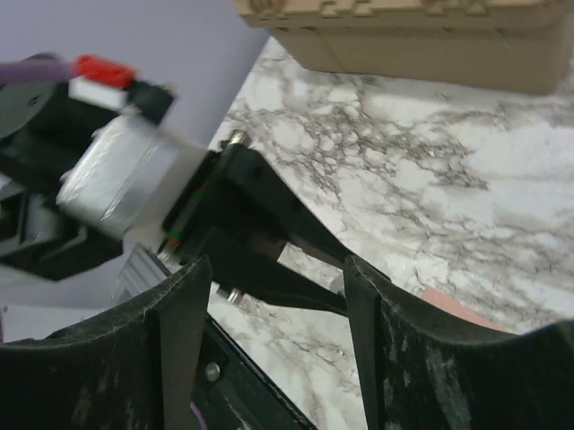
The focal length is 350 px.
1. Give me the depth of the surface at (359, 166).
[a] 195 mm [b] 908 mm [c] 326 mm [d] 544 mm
d
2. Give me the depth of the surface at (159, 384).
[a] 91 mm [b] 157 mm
a
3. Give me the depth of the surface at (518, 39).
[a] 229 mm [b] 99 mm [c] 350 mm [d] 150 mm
c
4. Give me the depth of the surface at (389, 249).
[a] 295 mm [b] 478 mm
b
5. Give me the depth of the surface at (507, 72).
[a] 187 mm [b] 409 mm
b
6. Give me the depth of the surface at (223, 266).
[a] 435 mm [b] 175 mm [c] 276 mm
b
